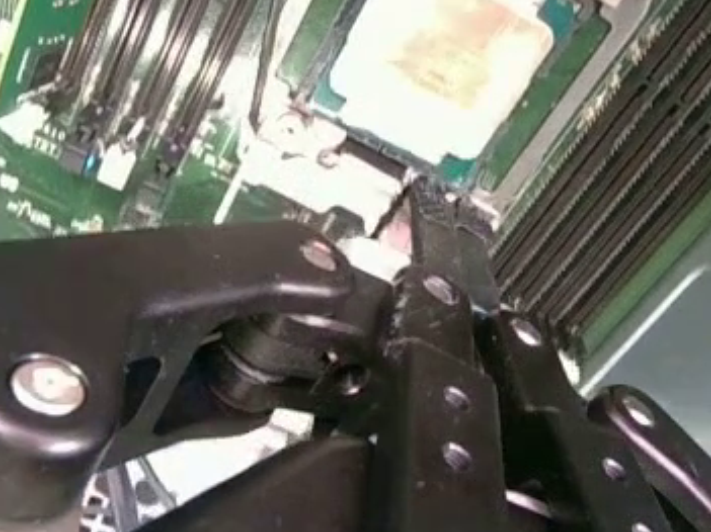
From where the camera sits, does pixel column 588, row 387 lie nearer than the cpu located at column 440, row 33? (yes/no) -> No.
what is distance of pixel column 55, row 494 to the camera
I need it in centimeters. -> 6.8cm.
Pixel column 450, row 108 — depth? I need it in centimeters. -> 19.6cm.
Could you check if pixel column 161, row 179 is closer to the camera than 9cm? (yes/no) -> No.
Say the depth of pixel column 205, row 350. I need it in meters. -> 0.109m.
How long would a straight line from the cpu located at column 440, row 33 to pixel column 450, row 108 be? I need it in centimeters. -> 1.8cm.
